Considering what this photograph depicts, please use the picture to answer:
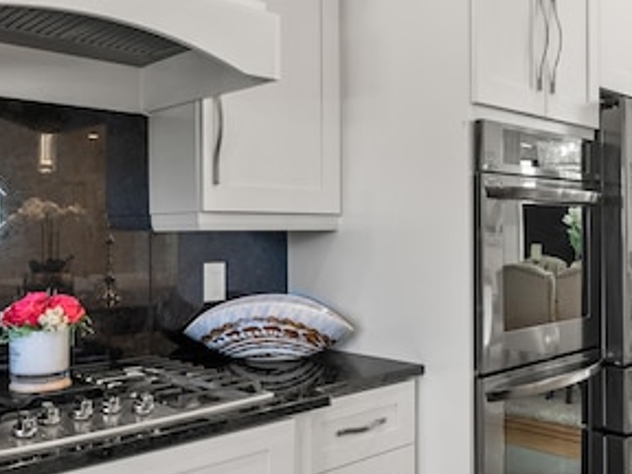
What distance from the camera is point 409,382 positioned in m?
2.11

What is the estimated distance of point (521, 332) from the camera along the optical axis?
7.15 ft

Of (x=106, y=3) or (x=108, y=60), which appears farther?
(x=108, y=60)

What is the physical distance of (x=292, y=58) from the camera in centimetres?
218

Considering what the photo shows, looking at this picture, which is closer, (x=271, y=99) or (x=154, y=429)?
(x=154, y=429)

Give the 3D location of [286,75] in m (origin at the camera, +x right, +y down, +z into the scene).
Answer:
(-0.08, -0.46, 2.15)

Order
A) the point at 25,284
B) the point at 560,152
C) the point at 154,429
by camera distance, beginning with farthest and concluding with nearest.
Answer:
1. the point at 560,152
2. the point at 25,284
3. the point at 154,429

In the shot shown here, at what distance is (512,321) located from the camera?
7.05 ft

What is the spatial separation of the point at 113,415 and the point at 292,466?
18.0 inches

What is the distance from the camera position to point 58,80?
2016 mm

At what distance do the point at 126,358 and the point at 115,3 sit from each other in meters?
1.05

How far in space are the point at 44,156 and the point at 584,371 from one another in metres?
1.77

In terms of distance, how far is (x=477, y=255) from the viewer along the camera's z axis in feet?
6.64

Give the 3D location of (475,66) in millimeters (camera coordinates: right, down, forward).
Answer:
(430, -459, 2030)

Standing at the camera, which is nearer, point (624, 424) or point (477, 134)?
point (477, 134)

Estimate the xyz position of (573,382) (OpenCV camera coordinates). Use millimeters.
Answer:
(822, 465, 2389)

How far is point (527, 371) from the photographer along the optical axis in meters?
2.20

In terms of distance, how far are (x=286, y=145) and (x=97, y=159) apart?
0.53 metres

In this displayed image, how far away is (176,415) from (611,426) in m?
1.63

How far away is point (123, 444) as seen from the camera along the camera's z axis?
1.40 metres

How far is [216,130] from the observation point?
6.51 ft

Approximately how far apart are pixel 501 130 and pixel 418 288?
501 mm

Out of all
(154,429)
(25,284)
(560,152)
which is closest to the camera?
(154,429)
